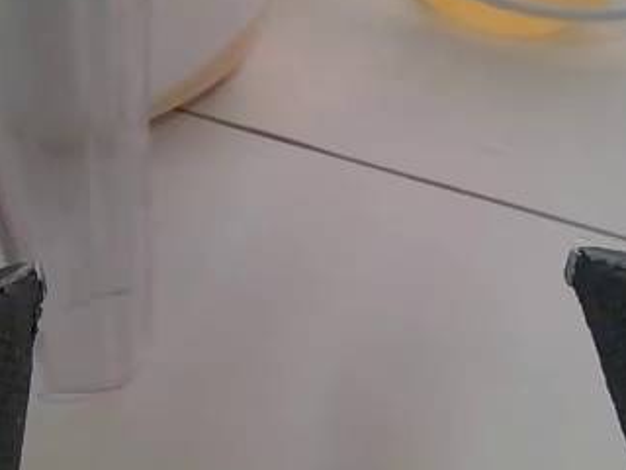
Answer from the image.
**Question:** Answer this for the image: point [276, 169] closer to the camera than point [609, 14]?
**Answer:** Yes

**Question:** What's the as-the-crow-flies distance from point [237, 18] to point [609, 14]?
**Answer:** Around 15.9 cm

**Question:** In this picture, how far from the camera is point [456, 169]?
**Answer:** Around 27.5 cm

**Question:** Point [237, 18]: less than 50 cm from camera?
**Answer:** Yes

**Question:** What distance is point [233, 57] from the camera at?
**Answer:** Around 28.2 cm

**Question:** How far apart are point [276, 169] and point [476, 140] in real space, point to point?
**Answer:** Around 7.7 cm

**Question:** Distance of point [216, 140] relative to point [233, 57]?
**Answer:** Around 3.6 cm

